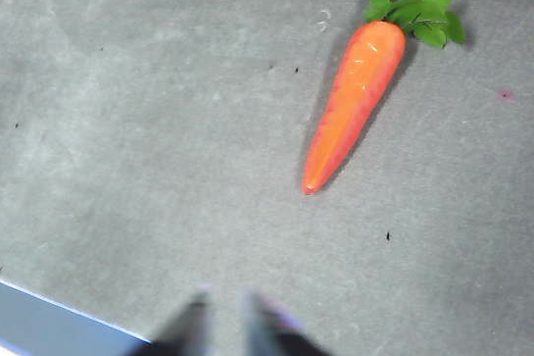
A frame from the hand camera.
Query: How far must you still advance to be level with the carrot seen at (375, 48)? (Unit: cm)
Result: About 23.5 centimeters along the axis.
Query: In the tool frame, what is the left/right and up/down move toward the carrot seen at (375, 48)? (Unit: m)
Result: It's 0.110 meters to the right and 0.068 meters up in the gripper's frame.
